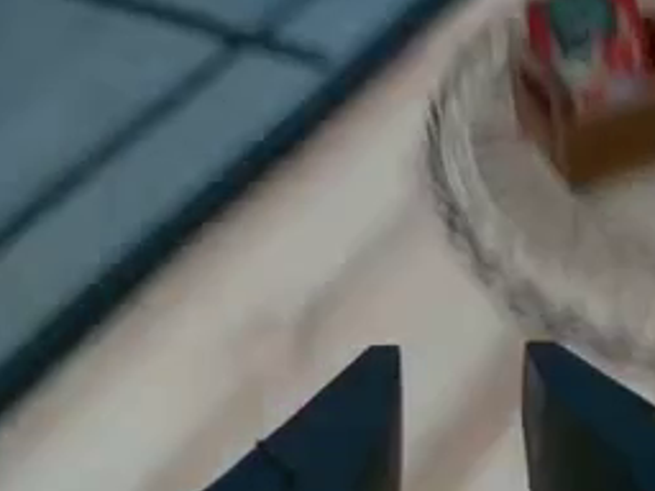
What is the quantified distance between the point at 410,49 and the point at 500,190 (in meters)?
0.171

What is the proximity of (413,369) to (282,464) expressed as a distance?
0.332 m

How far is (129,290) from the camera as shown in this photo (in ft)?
1.581

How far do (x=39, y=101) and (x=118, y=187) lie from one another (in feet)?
1.891

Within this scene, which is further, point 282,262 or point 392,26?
point 392,26

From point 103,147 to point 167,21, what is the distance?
23.11 inches

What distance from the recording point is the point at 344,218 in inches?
19.14

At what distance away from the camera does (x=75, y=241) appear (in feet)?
6.232

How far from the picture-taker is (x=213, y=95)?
217.9 cm

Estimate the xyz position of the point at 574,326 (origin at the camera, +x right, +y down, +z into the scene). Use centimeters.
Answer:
(11.7, 3.8, 38.4)

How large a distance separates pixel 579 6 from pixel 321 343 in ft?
0.745

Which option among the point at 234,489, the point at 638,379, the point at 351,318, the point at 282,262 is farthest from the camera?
the point at 282,262

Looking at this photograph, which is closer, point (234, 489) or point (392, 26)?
point (234, 489)

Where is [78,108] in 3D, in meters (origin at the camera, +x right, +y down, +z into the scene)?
(-0.673, -0.373, 2.310)

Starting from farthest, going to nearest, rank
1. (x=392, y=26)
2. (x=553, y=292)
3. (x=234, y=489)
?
(x=392, y=26)
(x=553, y=292)
(x=234, y=489)

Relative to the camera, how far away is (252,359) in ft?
1.409

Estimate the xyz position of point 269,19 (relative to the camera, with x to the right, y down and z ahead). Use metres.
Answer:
(-0.160, -0.648, 2.391)

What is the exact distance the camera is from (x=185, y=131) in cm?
209.5

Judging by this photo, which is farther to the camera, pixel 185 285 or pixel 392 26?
pixel 392 26

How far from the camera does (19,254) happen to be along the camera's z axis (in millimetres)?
1923

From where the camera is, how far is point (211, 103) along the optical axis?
2163 mm

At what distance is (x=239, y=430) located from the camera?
400mm

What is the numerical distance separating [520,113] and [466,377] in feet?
0.586
